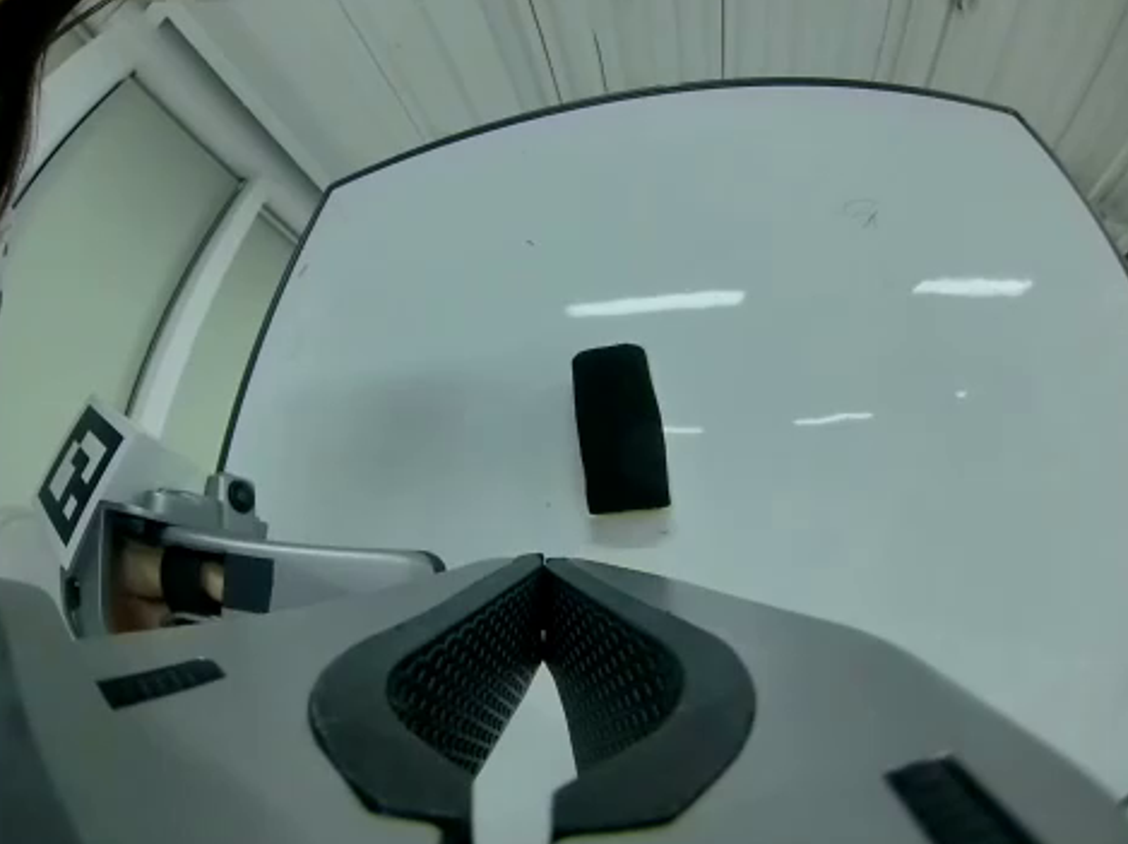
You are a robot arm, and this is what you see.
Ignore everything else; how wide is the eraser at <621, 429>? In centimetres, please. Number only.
5.9
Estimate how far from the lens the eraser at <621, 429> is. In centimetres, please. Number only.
24.3
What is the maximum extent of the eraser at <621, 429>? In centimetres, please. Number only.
11.7
